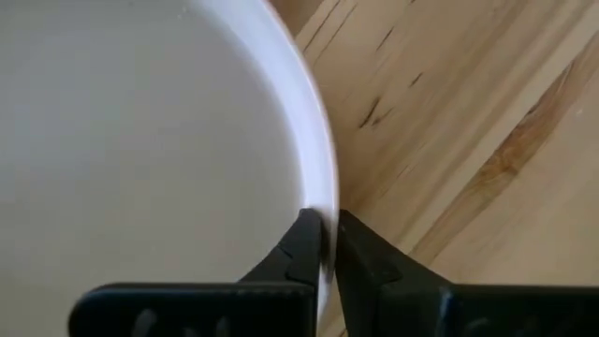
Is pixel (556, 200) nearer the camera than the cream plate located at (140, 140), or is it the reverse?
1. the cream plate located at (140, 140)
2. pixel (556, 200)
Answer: 1.
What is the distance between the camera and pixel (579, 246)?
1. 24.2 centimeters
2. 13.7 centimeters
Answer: 2.
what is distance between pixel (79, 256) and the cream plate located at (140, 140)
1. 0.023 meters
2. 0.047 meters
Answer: 2.
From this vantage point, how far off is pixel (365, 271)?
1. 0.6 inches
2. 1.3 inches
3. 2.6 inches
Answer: 3.
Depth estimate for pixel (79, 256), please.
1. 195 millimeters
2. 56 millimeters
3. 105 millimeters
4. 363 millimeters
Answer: 3.
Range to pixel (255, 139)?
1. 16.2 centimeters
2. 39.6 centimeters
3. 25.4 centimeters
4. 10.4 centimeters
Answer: 4.
